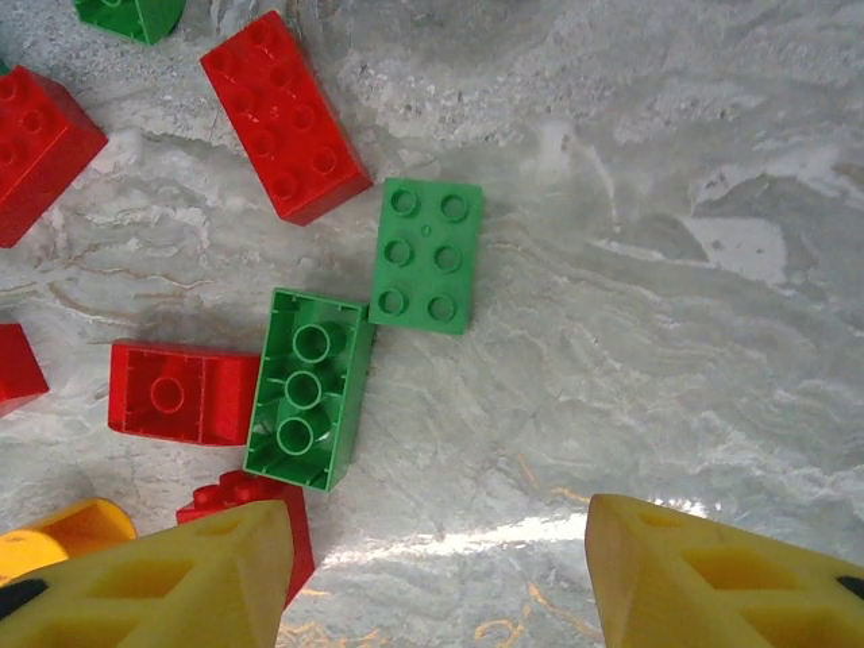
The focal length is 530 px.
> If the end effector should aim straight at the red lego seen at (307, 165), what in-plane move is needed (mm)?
43 mm left, then 45 mm up
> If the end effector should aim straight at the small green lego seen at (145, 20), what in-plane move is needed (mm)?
103 mm left, then 90 mm up
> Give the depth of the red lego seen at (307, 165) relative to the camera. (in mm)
175 mm
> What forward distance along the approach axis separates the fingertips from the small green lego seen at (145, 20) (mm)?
144 mm
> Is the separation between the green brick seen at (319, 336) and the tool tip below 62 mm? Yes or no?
no
